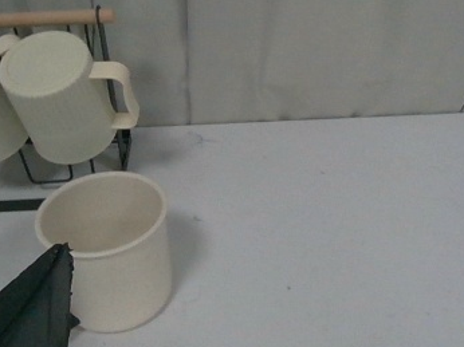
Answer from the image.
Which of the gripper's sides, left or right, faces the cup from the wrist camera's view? Left.
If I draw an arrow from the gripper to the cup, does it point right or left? Left.
